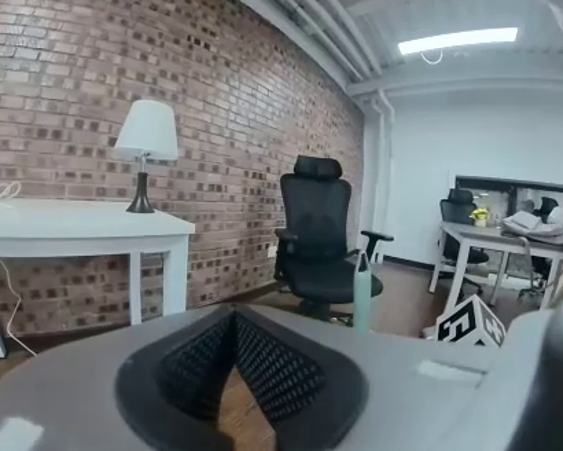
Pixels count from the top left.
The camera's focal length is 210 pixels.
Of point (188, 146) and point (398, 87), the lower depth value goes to point (188, 146).
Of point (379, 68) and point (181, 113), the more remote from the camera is point (379, 68).
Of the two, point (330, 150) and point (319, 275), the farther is point (330, 150).
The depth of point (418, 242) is two hundred ninety-seven centimetres.
